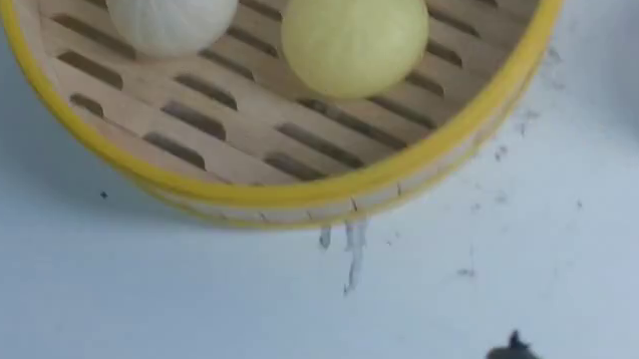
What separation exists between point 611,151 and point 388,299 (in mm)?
107

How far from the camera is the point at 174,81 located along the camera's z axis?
381mm

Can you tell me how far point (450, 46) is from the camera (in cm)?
36.1

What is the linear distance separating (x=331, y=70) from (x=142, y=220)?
0.121m

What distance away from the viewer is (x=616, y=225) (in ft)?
1.219

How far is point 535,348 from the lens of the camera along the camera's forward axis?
368 millimetres

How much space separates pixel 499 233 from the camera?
378 millimetres

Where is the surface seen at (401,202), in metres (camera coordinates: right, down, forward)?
(0.034, 0.009, 0.378)

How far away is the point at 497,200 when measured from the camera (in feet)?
1.250

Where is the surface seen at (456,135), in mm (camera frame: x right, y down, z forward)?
(48, -15, 322)

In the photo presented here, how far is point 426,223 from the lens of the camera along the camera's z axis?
1.257 ft

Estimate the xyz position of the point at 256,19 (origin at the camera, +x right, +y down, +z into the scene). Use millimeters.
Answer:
(-26, -67, 378)

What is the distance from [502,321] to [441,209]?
5.1 centimetres

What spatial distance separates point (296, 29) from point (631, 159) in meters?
0.145

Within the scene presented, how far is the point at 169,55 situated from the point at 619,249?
0.195 metres

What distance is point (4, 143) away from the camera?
0.428 meters

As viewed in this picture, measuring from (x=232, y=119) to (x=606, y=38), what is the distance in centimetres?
15.7

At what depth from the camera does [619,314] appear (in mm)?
364
